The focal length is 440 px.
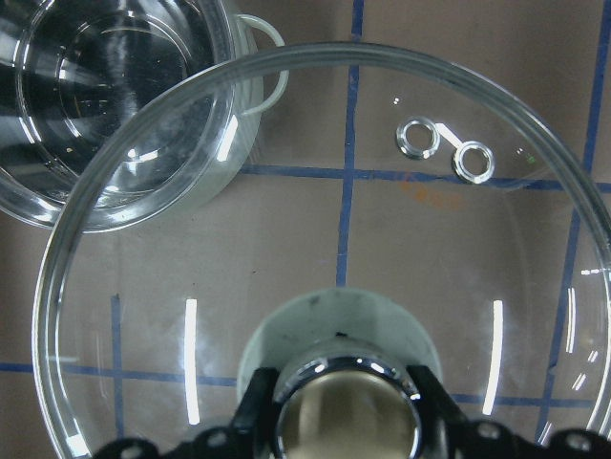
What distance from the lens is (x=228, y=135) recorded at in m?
0.333

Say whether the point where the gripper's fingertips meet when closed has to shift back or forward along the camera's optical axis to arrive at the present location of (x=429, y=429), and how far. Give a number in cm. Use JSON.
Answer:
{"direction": "back", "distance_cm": 3.1}

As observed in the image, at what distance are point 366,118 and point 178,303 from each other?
0.280 meters

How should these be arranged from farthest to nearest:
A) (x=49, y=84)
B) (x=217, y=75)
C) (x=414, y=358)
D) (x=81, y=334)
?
(x=81, y=334) → (x=49, y=84) → (x=217, y=75) → (x=414, y=358)

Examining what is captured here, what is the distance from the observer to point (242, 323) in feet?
1.589

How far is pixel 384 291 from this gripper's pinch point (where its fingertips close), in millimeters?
319

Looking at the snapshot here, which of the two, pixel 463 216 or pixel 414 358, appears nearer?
pixel 414 358

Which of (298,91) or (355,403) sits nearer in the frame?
(355,403)

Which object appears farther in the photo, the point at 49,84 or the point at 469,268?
the point at 469,268

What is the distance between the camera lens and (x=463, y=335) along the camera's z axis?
1.560 ft

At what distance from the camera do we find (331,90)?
0.441 meters

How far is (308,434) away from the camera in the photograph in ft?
0.396

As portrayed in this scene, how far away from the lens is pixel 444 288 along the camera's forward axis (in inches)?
18.43

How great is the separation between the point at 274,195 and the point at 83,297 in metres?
0.241

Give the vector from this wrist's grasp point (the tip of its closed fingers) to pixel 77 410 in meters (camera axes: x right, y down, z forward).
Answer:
(-0.108, 0.018, 0.025)

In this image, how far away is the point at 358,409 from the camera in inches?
4.77

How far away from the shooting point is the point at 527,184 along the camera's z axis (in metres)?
0.447

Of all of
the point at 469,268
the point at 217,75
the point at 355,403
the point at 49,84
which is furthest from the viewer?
the point at 469,268

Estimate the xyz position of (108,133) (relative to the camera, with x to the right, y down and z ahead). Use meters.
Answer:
(-0.187, -0.090, 0.417)

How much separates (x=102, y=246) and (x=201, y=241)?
10.9 cm

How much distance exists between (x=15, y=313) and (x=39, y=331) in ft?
1.277

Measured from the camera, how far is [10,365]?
1.662ft

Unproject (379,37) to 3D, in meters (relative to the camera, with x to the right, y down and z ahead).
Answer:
(0.070, -0.186, 0.431)

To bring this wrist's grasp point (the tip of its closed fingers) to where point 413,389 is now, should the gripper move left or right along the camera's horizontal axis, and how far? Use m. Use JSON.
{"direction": "right", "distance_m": 0.019}

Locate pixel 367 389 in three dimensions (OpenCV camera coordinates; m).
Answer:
(0.016, 0.044, 0.122)

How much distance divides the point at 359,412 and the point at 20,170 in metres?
0.359

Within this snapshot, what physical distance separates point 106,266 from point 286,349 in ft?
1.297
